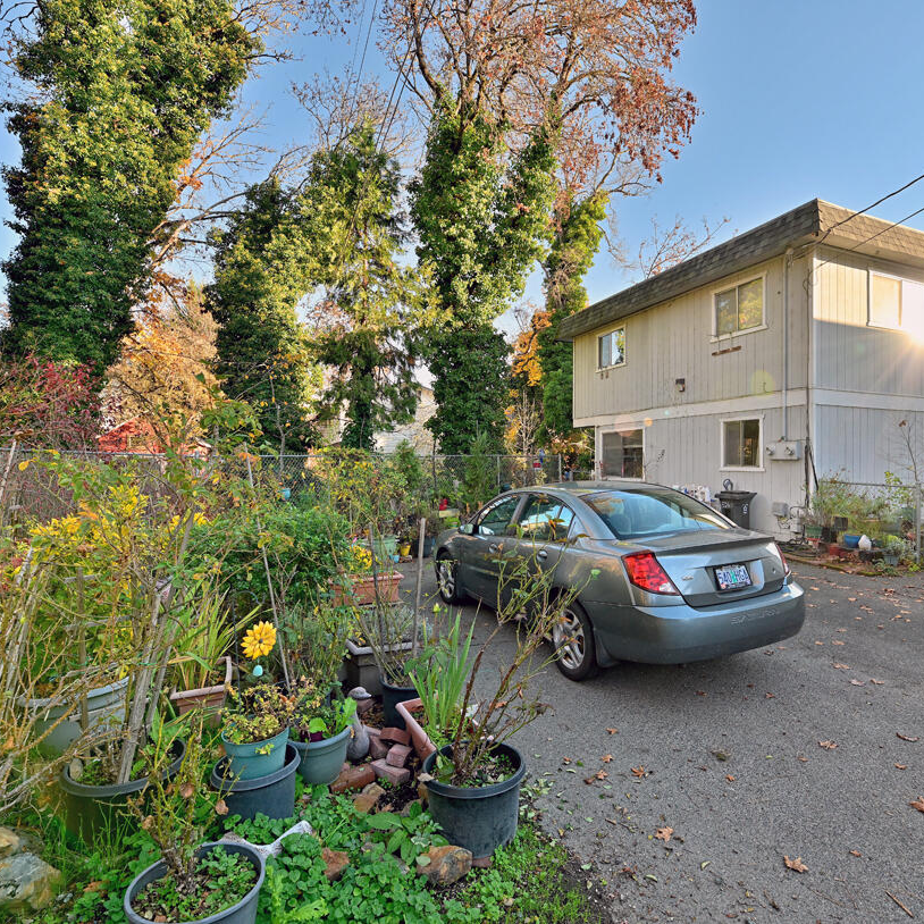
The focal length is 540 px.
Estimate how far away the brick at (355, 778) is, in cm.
265.3
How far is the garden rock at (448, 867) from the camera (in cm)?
202.0
